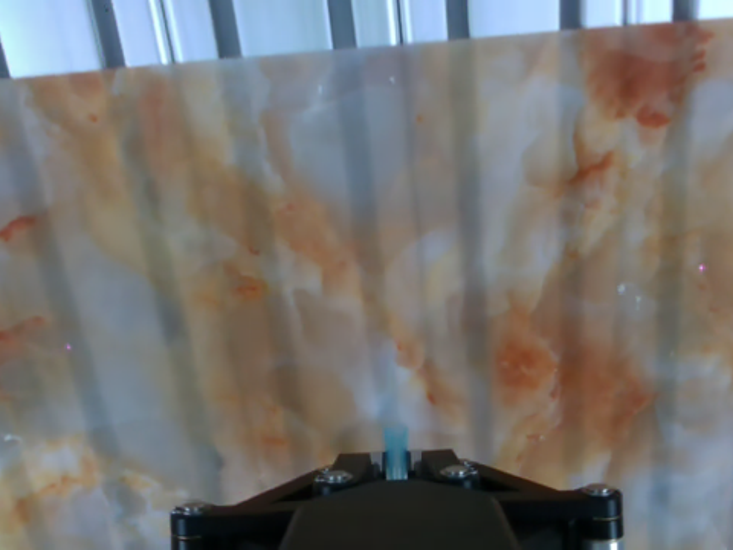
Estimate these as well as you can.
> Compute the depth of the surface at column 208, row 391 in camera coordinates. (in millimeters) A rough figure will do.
286 mm
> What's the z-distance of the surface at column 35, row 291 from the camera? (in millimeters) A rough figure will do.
269 mm
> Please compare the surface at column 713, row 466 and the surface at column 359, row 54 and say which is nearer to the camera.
the surface at column 359, row 54
